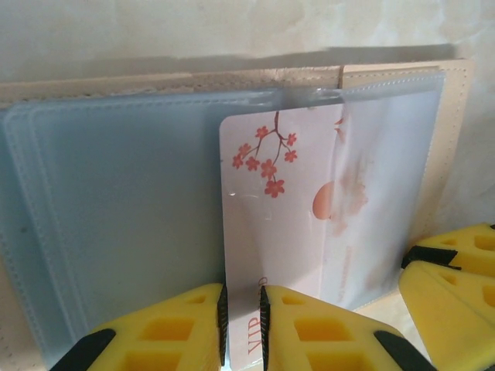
**side-to-side offset of the white credit card at <278, 233> from fingertips
In cm, please.**
1 cm to the right

**How far ahead, along the approach direction, is the white credit card at <278, 233> from the gripper fingers? In cm, please.**
1 cm

**The card holder at <438, 154> — how far ahead of the fingertips along the approach axis? In cm, please.**
5 cm

**Alignment to the card holder at <438, 154>, two components please: lateral and vertical. In cm, please.**
8 cm to the right / 3 cm up

**Should the arm shift up or down, in the image from its camera, to be aimed at the white credit card at <278, 233>?**
up

